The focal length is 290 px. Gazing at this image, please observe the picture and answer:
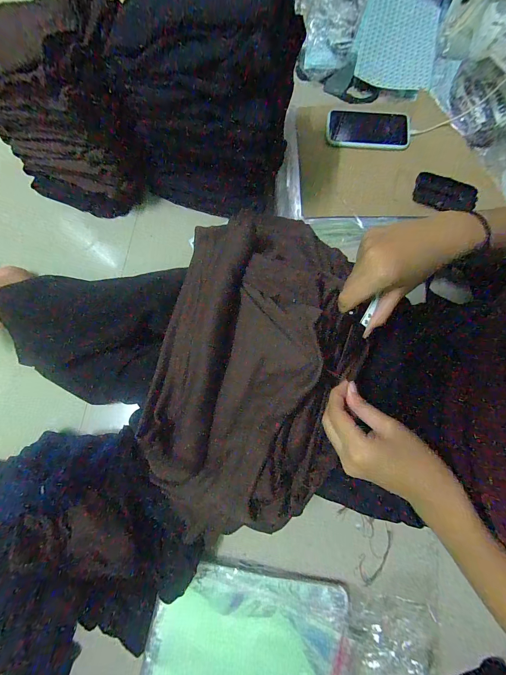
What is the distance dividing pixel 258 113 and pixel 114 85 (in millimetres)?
233

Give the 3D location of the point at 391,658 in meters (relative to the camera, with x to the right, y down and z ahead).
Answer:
(0.189, 0.436, 0.392)

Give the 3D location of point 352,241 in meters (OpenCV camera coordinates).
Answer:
(0.191, -0.185, 0.553)

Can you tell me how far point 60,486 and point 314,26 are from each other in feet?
3.275

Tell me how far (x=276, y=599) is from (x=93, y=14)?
0.838 meters

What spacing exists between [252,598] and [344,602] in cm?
13.3

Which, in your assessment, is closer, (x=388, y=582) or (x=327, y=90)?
(x=388, y=582)

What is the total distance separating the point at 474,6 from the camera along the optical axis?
0.562m

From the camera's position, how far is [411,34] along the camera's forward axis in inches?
27.53

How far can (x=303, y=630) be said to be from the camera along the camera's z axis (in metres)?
0.407

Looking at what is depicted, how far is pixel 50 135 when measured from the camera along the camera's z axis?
17.67 inches

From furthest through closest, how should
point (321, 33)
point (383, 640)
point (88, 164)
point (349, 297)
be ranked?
1. point (321, 33)
2. point (88, 164)
3. point (383, 640)
4. point (349, 297)

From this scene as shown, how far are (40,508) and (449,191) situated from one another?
2.733 feet

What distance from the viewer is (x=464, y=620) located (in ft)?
1.306

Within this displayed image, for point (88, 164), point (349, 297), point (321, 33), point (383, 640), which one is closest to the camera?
point (349, 297)

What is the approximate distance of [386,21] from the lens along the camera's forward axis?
26.89 inches

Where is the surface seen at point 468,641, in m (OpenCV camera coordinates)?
(0.296, 0.418, 0.397)

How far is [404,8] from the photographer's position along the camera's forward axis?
653 mm

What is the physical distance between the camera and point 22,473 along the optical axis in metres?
0.411

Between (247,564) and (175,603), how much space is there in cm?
11.3

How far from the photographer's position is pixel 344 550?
45.4 centimetres

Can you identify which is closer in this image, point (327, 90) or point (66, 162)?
point (66, 162)
